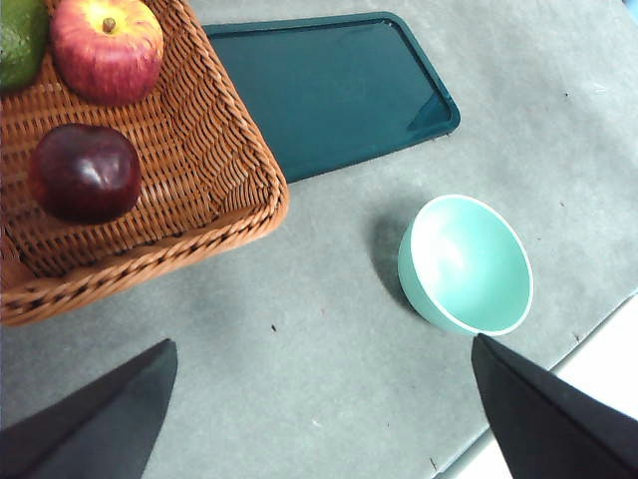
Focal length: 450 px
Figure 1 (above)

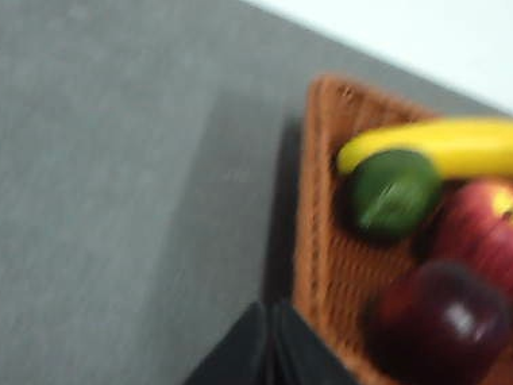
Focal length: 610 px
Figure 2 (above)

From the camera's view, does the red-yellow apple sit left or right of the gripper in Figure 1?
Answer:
left
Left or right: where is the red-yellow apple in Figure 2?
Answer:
right
